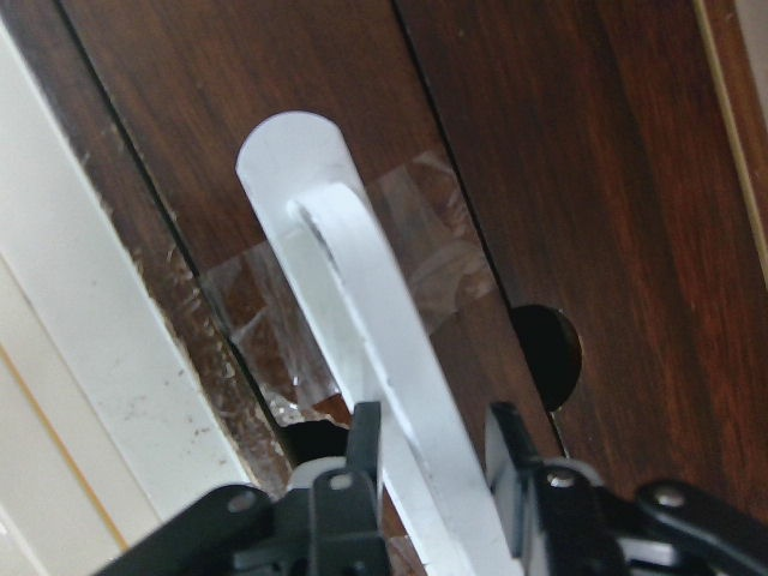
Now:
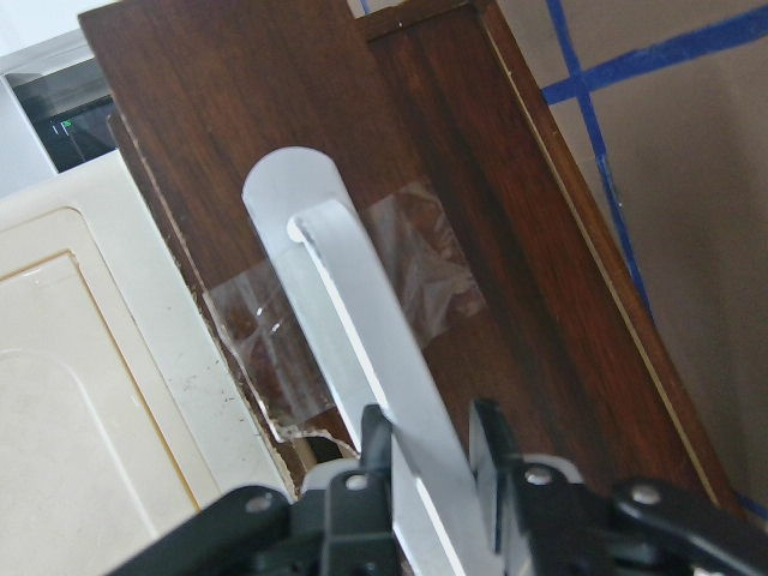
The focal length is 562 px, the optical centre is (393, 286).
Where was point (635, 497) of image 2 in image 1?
on the gripper
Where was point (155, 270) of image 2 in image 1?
[64, 215]
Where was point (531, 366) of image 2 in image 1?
[649, 376]
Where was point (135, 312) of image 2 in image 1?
[29, 289]
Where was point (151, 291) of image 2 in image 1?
[59, 252]
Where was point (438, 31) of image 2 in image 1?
out of view
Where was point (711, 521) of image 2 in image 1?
on the gripper
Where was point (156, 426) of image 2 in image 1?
[80, 476]
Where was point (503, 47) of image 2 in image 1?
out of view
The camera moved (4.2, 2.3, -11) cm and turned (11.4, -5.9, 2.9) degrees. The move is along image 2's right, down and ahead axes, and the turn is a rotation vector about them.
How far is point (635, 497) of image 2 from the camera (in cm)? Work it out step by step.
Same point in image 1: it moves with the camera, so can't triangulate
Depth by eye ~ 10.1 cm
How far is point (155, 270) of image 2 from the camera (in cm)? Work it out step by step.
Same point in image 1: (64, 215)
Lens distortion: small
With the camera's turn undone = (64, 215) rotated by (-11.4, 5.9, -2.9) degrees = (138, 343)
Parallax in y = 343 - 270 = 73 px
Pixels from centre = 343 - 286 = 57 px
Depth = (focal length * move down - pixels from centre * move ahead) / parallax = (562 * 2.3 - 57 * (-11)) / 73 = (1292.6 - (-627)) / 73 = 1919.6 / 73 = 26.3 cm
